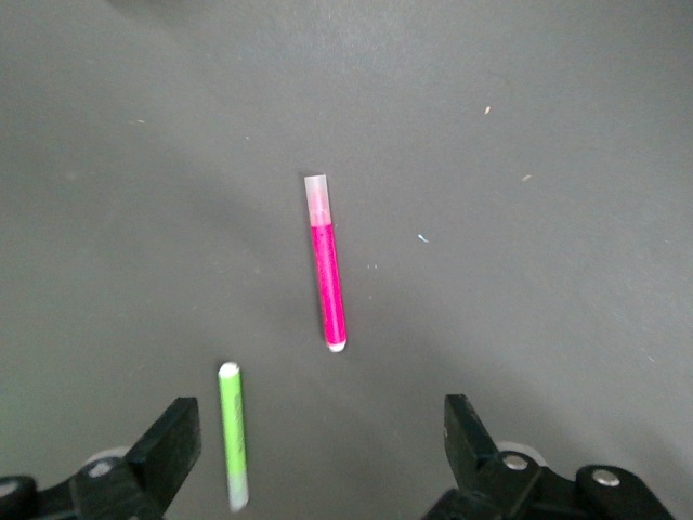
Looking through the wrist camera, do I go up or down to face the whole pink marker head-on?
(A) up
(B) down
(A)

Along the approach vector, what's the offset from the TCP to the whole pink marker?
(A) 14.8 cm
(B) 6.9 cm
(A)

